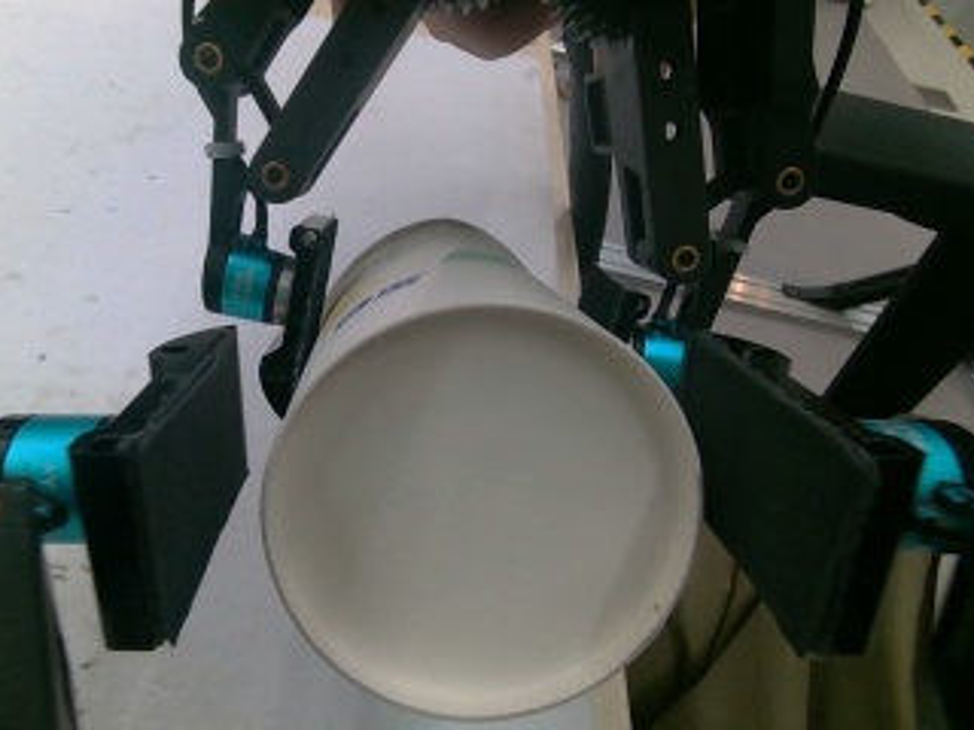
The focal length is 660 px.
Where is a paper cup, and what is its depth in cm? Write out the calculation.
Position in the image: (482, 479)
Edge pixels: (329, 661), (600, 329)
Size in the image = sqrt((600 - 329)^2 + (661 - 329)^2) = 429 px
Actual size ≈ 4.8 cm
Distance = focal length * actual size / size in the image = 660 * 4.8 / 429 = 7.4 cm
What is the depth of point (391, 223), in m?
0.31
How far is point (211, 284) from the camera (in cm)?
13.0
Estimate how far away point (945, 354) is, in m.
0.38
